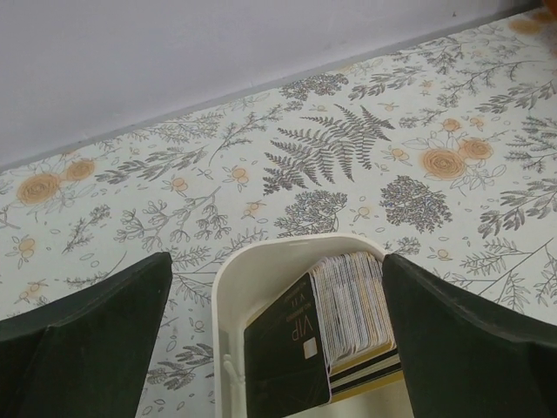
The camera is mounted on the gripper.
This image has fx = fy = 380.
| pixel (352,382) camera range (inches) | 7.8 |
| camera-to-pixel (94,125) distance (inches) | 15.8 |
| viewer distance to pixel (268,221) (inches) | 12.7 |
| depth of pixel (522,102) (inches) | 15.7 |
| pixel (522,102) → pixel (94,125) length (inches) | 18.2 |
